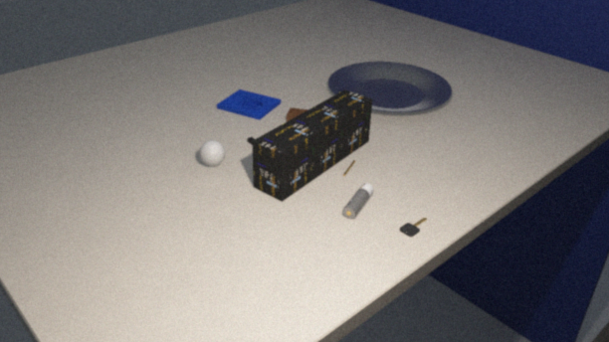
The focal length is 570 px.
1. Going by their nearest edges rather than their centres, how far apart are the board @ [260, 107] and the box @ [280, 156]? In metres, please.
0.15 m
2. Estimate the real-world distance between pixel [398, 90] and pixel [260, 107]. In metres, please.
0.30 m
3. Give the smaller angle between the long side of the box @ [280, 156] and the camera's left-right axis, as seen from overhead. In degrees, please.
51 deg
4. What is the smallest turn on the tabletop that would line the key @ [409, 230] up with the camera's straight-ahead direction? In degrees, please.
46 deg
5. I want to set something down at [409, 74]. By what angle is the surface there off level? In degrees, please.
21 deg
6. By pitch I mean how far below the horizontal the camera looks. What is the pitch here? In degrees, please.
33 deg
